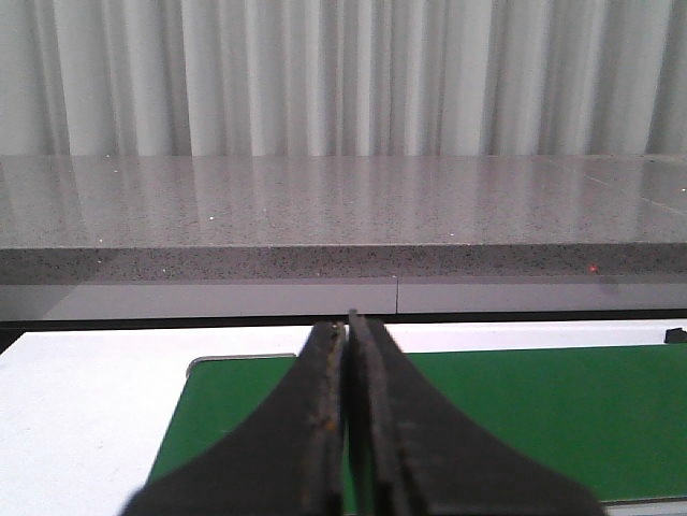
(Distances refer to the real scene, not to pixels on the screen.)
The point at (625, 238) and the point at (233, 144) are 83 centimeters apart.
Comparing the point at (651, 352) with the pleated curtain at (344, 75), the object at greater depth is the pleated curtain at (344, 75).
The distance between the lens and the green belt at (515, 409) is 34 centimeters.
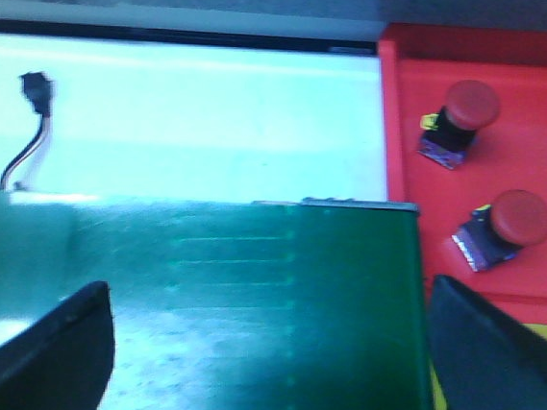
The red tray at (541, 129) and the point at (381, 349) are 26 centimeters apart.
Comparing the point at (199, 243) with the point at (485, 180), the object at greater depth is the point at (485, 180).
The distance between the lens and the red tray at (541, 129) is 42 centimeters.
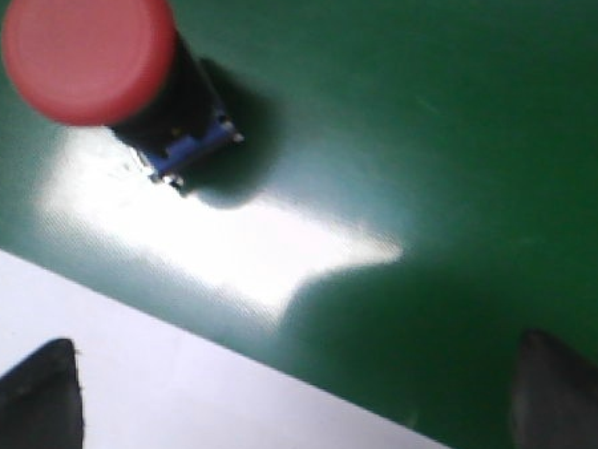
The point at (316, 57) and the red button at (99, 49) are 9 centimeters apart.
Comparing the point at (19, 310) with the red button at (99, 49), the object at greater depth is the point at (19, 310).
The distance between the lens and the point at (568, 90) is 20 centimeters.
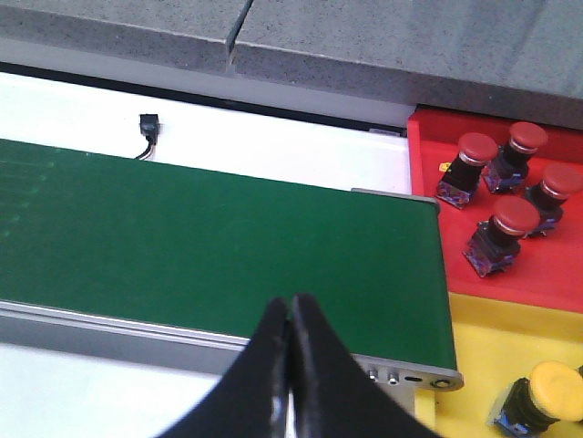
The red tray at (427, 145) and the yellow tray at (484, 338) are 25 centimeters apart.
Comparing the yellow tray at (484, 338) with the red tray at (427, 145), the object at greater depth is the red tray.
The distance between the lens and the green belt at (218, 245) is 34 centimeters.
